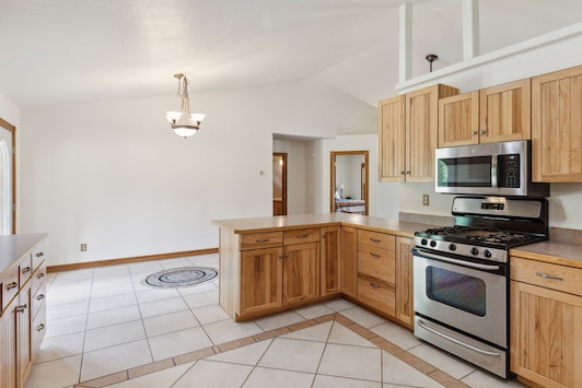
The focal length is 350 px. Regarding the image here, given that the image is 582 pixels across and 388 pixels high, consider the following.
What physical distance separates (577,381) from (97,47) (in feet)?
13.4

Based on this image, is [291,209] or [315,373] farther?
[291,209]

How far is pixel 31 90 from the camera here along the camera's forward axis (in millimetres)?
4031

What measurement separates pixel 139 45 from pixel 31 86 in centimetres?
166

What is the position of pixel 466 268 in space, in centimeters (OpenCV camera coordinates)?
(123, 52, 236)

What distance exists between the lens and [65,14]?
7.59ft

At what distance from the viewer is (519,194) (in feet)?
7.65

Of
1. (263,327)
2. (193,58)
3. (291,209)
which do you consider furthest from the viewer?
(291,209)

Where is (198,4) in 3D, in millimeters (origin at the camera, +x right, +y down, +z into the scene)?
(-675, -1395, 2560)

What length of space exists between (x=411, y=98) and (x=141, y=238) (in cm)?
465

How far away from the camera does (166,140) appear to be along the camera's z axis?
229 inches

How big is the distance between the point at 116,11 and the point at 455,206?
3.03 meters

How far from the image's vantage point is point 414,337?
284cm

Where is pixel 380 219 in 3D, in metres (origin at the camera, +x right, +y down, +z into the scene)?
(1.01, 0.28, 3.85)

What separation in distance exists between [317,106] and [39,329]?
19.6 ft

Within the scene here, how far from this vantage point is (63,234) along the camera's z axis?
17.2ft

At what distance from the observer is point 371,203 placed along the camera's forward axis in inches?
292

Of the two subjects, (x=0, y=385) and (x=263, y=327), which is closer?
(x=0, y=385)

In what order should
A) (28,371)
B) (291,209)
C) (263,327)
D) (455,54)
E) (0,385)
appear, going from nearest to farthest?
(0,385)
(28,371)
(263,327)
(455,54)
(291,209)

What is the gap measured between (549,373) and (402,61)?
116 inches

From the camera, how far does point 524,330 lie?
207cm

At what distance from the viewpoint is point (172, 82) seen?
4.86 meters

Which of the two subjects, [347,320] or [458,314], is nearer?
[458,314]
